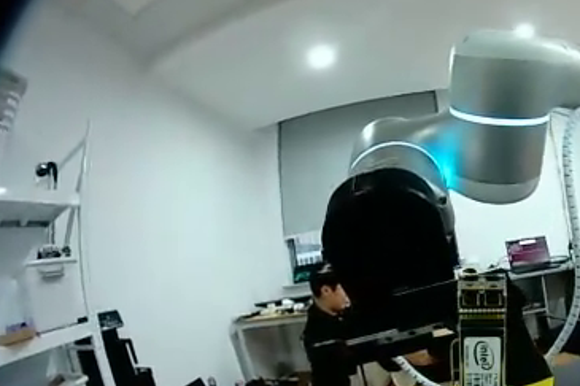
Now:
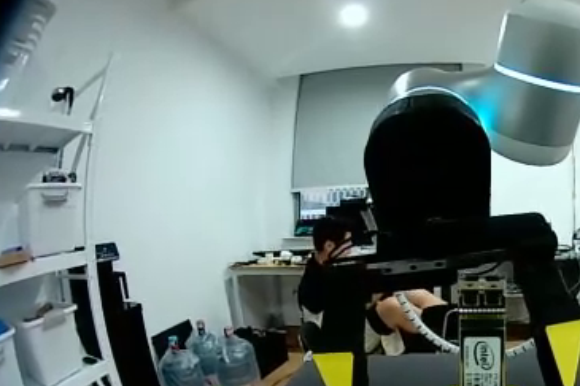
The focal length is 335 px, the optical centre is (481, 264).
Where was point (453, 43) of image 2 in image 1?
[422, 72]
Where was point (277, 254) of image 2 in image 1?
[279, 304]
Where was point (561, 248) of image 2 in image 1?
[558, 260]
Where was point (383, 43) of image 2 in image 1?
[354, 80]
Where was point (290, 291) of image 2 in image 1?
[296, 338]
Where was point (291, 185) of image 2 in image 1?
[284, 232]
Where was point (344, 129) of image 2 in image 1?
[328, 170]
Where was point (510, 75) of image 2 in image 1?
[465, 118]
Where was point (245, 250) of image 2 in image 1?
[247, 303]
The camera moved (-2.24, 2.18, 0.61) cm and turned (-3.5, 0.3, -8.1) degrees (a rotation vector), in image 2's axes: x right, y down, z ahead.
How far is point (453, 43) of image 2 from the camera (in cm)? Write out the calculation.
Same point in image 1: (422, 72)
Lens distortion: too large to triangulate
Estimated depth ≈ 236.4 cm
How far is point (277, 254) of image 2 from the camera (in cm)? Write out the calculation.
Same point in image 1: (279, 304)
Lens distortion: too large to triangulate
Estimated depth ≈ 242.6 cm
